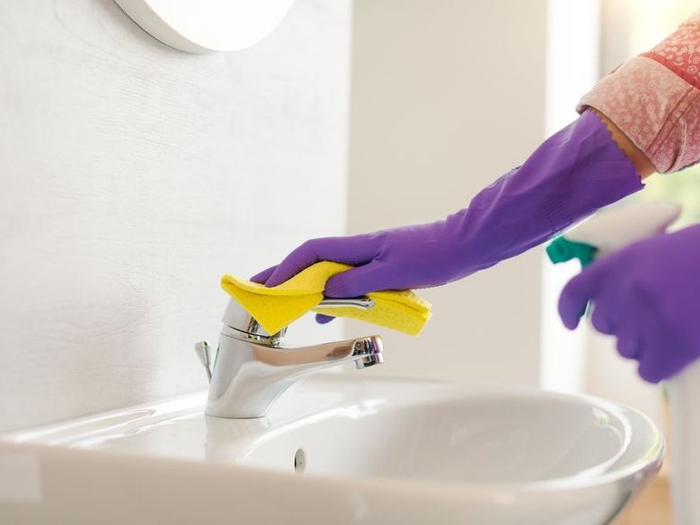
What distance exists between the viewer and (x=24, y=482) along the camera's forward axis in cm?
55

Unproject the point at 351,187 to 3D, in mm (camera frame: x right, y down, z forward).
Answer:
(5, -193, 2164)

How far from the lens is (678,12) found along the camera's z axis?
8.92 ft

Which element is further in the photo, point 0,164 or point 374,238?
point 374,238

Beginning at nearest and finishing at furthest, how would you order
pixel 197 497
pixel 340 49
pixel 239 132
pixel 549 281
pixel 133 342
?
pixel 197 497
pixel 133 342
pixel 239 132
pixel 340 49
pixel 549 281

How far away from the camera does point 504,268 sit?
1997mm

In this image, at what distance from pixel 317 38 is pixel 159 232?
0.43 m

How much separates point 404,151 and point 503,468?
136 cm

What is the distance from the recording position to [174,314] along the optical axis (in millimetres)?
803

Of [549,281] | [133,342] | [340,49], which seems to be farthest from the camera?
[549,281]

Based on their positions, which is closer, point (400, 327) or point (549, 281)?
point (400, 327)

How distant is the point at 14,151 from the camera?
0.59 m

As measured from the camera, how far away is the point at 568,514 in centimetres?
44

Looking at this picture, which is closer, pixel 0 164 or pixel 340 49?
pixel 0 164

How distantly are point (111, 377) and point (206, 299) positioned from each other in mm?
169

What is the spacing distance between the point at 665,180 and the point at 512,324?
1.17 metres

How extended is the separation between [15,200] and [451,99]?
1573 millimetres

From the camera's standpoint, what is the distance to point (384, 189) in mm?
2122

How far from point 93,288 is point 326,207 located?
0.48 m

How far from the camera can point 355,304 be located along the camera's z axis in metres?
0.73

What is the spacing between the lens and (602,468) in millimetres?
504

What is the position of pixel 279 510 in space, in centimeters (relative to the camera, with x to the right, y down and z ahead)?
(-4, 14, 47)

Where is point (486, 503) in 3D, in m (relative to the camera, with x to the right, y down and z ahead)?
(0.07, 0.12, 0.43)
